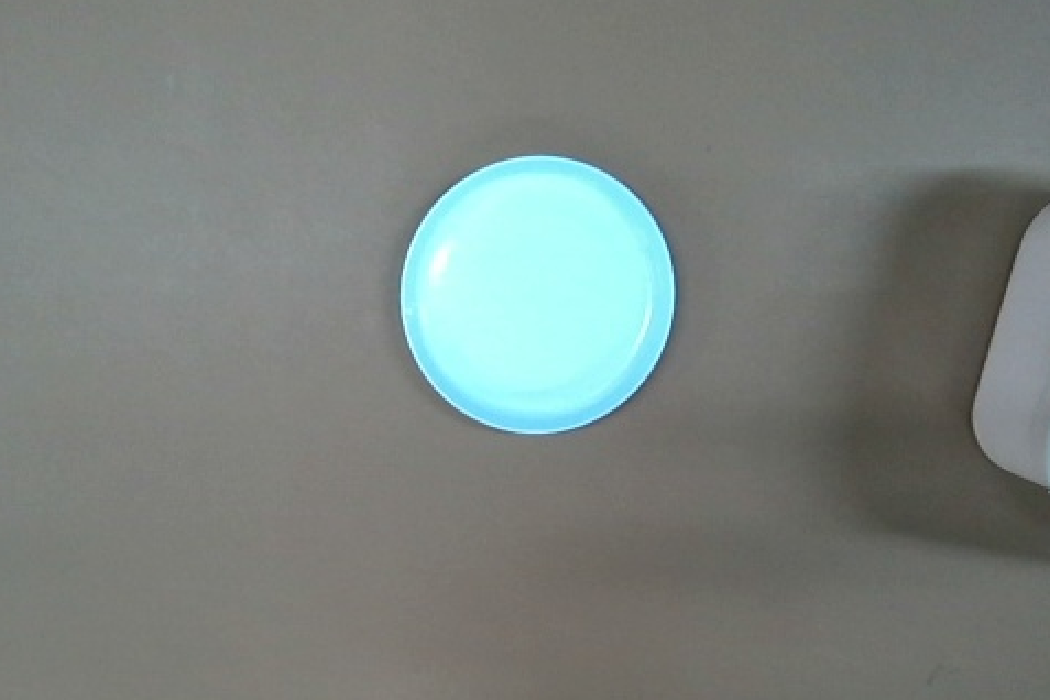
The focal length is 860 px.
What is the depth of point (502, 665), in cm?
65.0
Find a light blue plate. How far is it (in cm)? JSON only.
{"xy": [540, 274], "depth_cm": 58.7}
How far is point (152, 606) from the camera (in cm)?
64.9
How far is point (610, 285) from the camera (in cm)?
58.7
